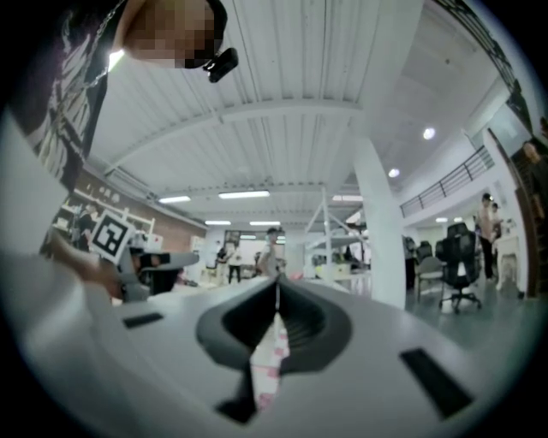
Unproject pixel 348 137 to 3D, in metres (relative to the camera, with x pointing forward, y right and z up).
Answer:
(1.544, 1.011, 1.121)

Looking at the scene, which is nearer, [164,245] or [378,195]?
[378,195]

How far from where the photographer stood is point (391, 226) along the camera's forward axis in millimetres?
976

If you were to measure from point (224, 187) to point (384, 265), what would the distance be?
3.49 m

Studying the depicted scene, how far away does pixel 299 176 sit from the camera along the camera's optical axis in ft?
8.87

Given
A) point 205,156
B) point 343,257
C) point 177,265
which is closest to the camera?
point 177,265

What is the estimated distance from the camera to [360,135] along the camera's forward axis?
1.33 metres

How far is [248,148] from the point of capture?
6.523 feet

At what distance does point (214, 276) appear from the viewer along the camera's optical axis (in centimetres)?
321.8

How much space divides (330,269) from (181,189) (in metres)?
4.14

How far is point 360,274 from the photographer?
1151 mm

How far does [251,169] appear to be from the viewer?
2.52m

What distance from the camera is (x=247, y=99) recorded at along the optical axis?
46.80 inches

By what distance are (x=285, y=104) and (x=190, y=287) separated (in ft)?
15.78

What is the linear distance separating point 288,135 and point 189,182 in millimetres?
2775

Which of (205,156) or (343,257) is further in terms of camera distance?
(205,156)

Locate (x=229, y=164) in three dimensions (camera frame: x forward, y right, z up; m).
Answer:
(2.378, -0.965, 1.012)

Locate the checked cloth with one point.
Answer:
[270, 359]
